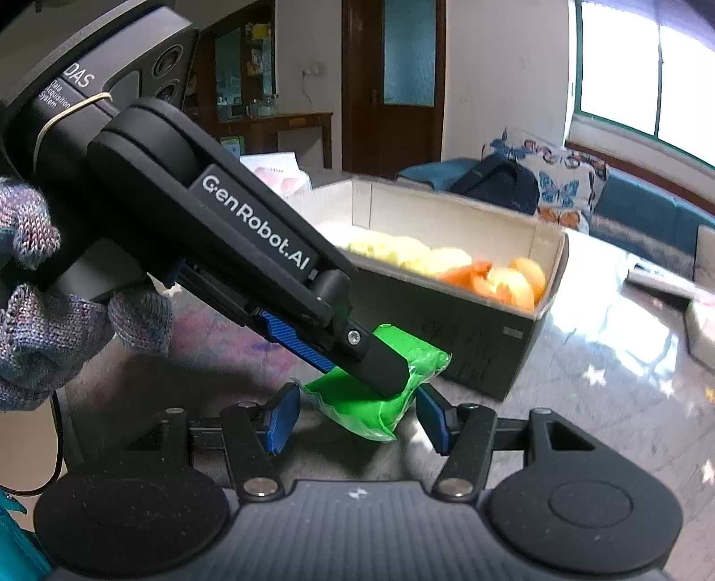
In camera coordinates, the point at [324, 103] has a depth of 2296 mm.
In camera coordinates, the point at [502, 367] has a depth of 191 mm.
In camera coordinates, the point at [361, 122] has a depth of 2336 mm.
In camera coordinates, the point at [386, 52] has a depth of 2032 mm.
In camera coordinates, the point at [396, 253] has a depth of 259 mm.
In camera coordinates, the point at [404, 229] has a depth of 410 mm.
